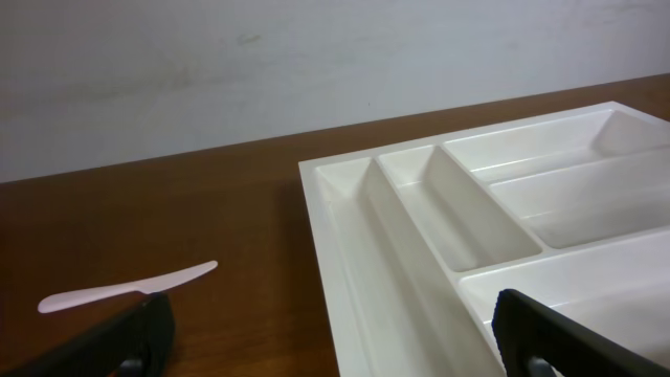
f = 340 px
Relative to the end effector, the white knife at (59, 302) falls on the left.
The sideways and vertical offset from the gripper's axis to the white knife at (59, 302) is 11 in left and 7 in down.
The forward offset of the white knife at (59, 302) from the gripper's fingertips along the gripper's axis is 7 in.
